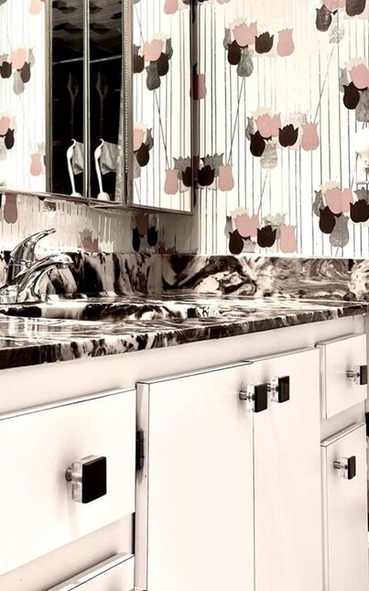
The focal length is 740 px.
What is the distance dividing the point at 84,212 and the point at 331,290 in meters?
0.64

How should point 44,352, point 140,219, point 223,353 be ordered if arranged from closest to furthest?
point 44,352, point 223,353, point 140,219

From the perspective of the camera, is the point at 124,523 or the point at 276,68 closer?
the point at 124,523

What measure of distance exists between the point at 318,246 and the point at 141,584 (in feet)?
3.86

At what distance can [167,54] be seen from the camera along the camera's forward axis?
6.48 ft

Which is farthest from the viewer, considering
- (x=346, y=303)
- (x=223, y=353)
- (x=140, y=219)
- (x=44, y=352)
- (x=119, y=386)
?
(x=140, y=219)

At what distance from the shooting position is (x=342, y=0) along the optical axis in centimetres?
186

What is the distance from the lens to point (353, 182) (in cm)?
183

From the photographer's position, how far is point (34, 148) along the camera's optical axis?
1597 millimetres

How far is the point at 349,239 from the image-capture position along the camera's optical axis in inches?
72.2

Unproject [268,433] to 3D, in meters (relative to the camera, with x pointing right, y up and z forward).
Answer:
(0.14, -0.23, 1.21)

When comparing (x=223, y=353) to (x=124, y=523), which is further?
(x=223, y=353)

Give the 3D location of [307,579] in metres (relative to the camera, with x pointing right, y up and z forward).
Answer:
(0.23, -0.53, 1.36)

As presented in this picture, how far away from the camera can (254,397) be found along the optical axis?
1127 millimetres

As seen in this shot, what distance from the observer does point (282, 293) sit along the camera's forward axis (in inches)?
75.0

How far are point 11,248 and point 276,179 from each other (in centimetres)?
73

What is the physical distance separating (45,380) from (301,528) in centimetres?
78

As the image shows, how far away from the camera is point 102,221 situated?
1.91 meters

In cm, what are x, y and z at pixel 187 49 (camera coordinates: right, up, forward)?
(1, 67, 204)

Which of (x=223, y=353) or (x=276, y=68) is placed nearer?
(x=223, y=353)

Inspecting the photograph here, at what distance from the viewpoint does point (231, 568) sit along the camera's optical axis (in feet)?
3.51

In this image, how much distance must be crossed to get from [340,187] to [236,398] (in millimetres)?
909

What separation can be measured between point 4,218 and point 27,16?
0.43 metres
